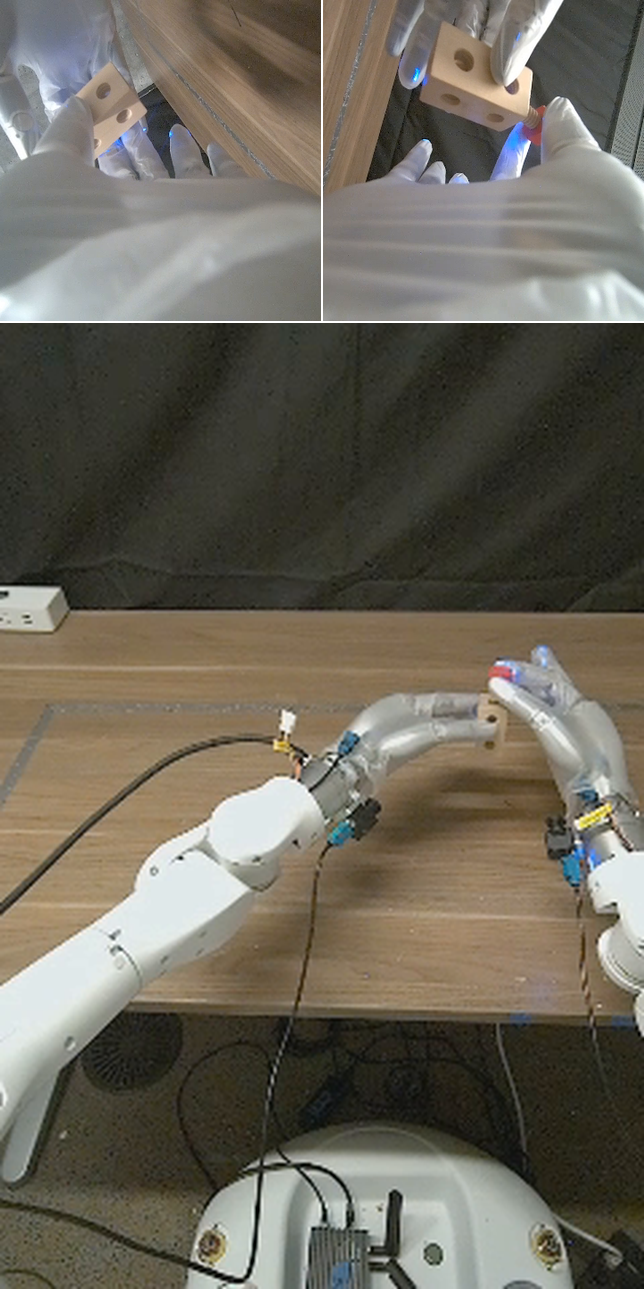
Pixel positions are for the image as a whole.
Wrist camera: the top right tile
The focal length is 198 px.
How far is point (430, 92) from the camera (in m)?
0.120
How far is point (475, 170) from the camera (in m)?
0.631
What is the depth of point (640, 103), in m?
1.425
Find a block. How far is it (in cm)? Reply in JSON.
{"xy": [476, 79], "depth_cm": 11.6}
